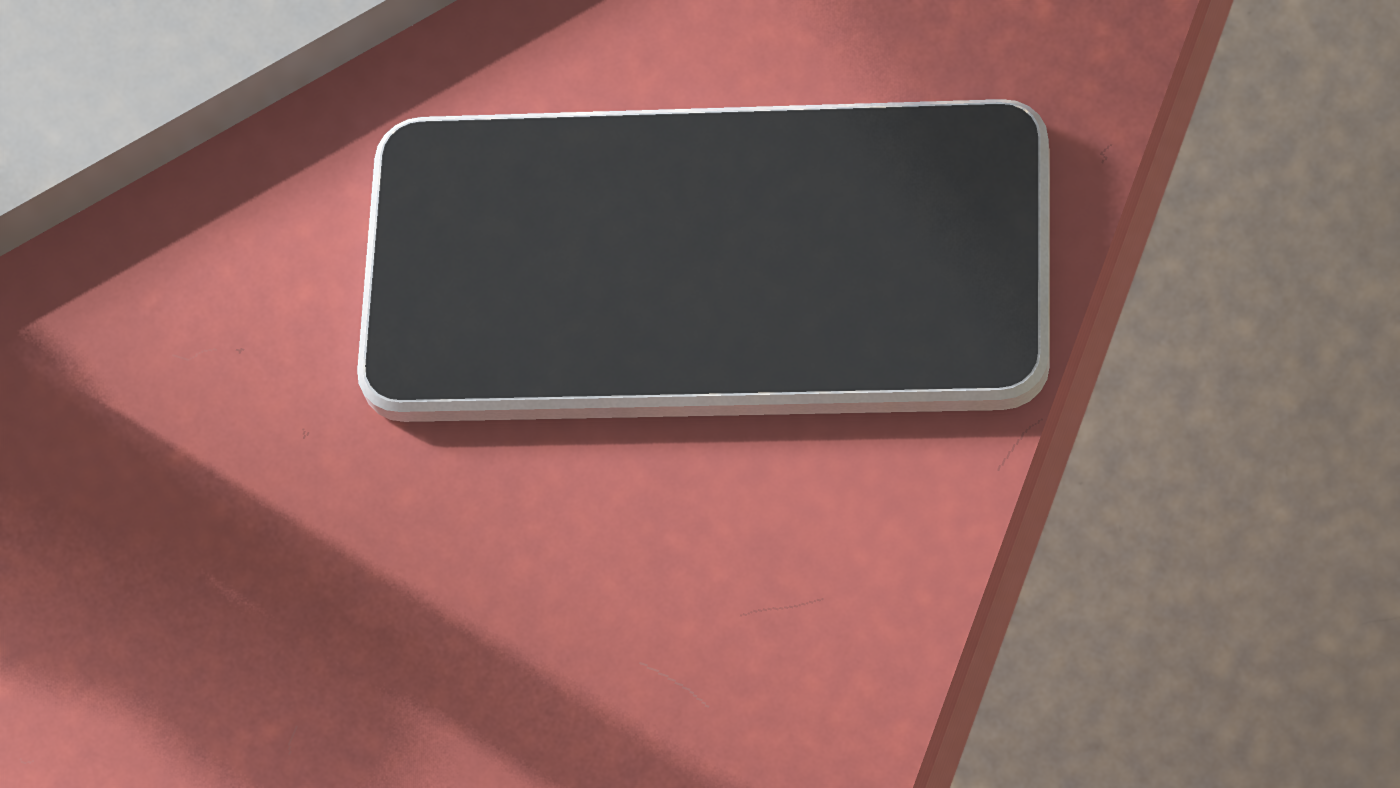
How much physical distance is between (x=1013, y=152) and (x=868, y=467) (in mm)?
74

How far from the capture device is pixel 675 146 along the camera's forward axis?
0.799 meters

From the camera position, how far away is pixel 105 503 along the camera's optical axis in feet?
2.594

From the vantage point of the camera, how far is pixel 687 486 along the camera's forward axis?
30.51 inches

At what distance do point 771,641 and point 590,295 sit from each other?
3.30 inches

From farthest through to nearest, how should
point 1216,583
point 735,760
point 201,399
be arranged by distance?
point 1216,583 → point 201,399 → point 735,760

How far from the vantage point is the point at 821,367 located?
2.536 feet

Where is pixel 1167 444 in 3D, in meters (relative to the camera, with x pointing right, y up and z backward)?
(0.203, -0.022, -1.654)

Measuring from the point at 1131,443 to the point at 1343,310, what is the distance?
112 millimetres

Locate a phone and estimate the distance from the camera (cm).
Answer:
[709,262], 78.6 cm

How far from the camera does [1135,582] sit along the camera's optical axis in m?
1.629

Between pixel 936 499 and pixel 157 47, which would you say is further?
pixel 157 47

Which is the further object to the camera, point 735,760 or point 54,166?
point 54,166

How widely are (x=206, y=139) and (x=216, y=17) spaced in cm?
2.6

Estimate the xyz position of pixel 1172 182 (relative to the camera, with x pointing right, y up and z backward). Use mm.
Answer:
(212, 95, -1706)

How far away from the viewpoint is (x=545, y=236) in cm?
79.4

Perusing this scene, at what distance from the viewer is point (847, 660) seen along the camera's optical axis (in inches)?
29.72

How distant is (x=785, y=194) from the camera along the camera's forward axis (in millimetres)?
791
